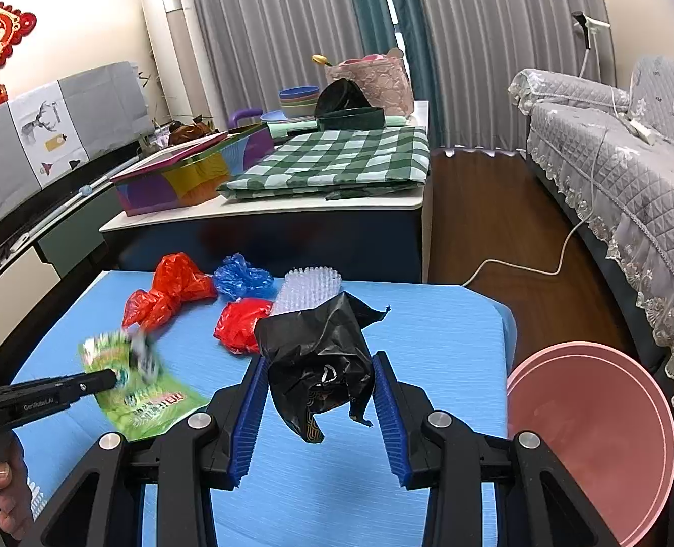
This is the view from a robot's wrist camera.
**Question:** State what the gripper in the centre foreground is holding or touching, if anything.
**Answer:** It is holding a crumpled black plastic bag between its two jaws.

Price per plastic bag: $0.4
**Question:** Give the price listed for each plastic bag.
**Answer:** $0.4

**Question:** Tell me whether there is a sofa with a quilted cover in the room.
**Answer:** Yes, there is.

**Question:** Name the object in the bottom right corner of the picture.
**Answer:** A round pink bin

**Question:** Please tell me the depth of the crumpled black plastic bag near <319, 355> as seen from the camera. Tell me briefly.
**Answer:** From the lens, the crumpled black plastic bag near <319, 355> is about 11.2 cm away.

